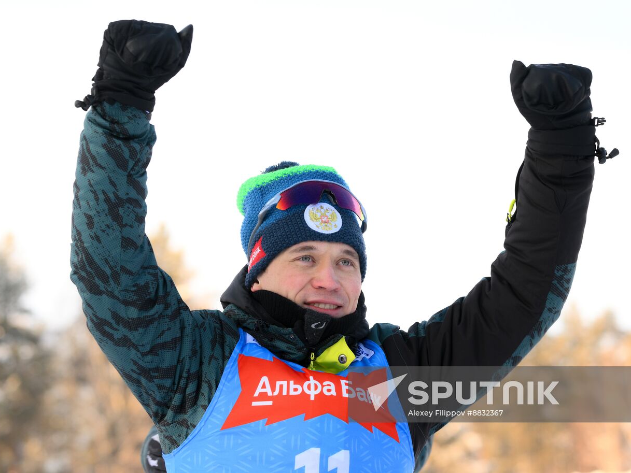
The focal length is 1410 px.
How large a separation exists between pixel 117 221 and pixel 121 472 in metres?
44.7

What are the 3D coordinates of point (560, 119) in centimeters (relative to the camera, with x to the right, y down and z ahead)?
(82, -39, 469)

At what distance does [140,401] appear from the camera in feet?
14.4

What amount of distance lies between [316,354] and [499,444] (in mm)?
64336

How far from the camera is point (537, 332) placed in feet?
16.6

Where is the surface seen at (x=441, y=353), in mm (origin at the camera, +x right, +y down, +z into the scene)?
(458, 424, 5111)

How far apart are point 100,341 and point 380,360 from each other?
1.17m

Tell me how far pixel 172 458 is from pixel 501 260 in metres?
1.49

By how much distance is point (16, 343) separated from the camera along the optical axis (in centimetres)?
4792

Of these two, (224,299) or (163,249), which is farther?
(163,249)

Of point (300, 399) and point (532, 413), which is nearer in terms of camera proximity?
point (300, 399)

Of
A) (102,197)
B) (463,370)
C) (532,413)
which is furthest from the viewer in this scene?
(532,413)

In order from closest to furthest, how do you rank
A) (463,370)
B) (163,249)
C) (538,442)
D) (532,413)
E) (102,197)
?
(102,197)
(463,370)
(532,413)
(163,249)
(538,442)

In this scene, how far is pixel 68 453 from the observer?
48540 millimetres

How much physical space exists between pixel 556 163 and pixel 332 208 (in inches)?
36.3

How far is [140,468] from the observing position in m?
47.0

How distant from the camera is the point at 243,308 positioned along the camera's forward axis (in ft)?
16.2

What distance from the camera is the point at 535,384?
577 centimetres

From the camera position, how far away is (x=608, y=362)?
72.6 meters

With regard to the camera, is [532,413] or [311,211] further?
[532,413]

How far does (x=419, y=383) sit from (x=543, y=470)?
65298 millimetres

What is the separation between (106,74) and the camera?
162 inches

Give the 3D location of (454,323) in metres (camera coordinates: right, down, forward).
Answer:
(0.51, 0.32, 5.17)
